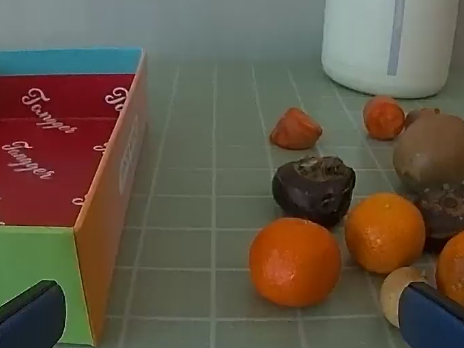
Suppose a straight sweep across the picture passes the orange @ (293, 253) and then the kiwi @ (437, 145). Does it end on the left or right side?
Right
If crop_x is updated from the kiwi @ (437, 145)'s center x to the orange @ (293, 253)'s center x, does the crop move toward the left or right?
Left
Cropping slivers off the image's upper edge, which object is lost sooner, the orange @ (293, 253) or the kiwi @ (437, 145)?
The kiwi
